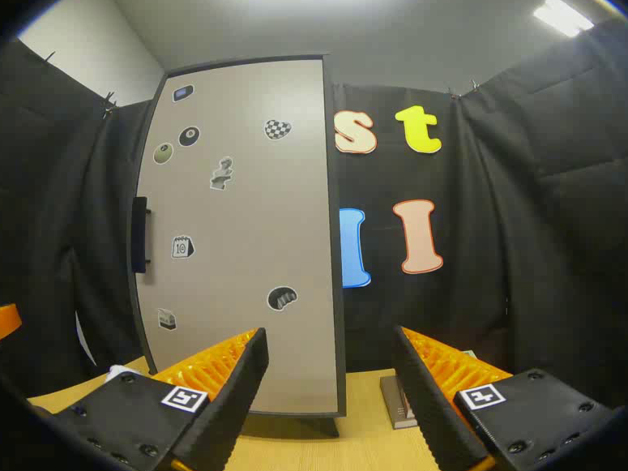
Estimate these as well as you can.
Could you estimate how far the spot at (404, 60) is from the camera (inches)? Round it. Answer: about 65 inches
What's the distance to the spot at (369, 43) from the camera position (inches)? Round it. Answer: about 61 inches
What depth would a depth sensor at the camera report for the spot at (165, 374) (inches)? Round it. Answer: about 3 inches
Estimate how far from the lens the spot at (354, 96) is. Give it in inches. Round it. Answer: about 40 inches
